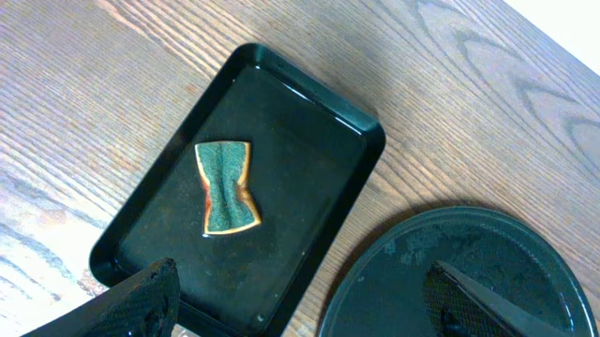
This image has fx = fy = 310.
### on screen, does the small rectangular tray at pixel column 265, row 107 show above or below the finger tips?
The small rectangular tray at pixel column 265, row 107 appears above the finger tips in the picture.

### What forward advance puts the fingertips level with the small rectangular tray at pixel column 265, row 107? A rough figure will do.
The approach depth from the fingertips to the small rectangular tray is about 27 cm.

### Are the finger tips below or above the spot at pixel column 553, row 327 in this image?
In the image, the finger tips are above the spot at pixel column 553, row 327.

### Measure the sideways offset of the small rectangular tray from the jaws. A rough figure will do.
For the fingers to line up with the small rectangular tray, the hand should shift 4 cm to the left.

